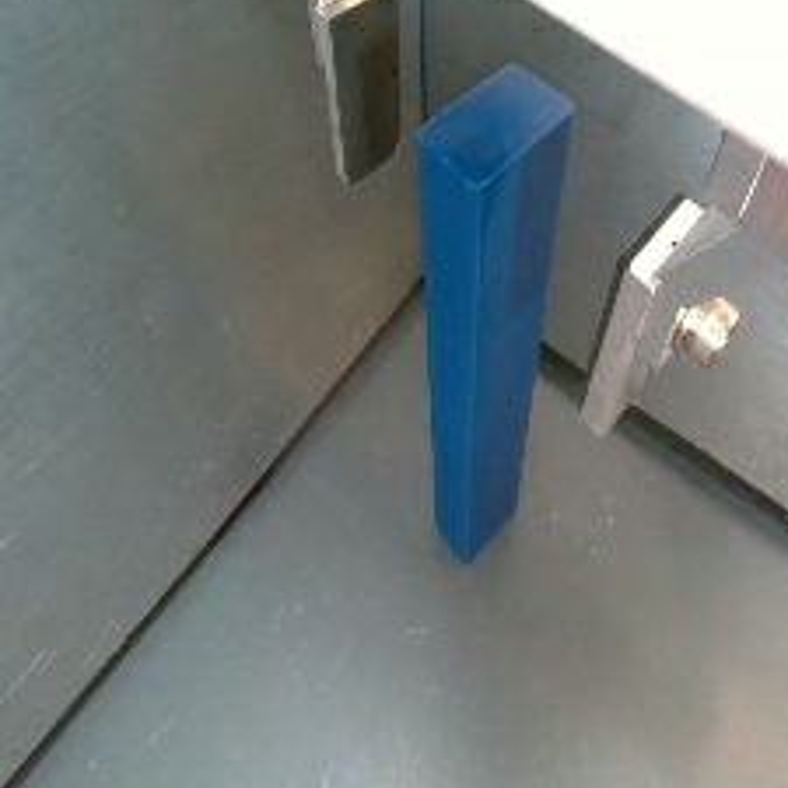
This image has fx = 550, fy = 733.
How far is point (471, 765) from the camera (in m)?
0.197
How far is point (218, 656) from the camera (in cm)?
21.7
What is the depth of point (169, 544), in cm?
22.3
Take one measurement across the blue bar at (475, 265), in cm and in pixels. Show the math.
Physical size ≈ 14.2 cm
Edge pixels: (441, 526), (502, 72)
Apparent size = sqrt((502 - 441)^2 + (526 - 72)^2) = 458 px
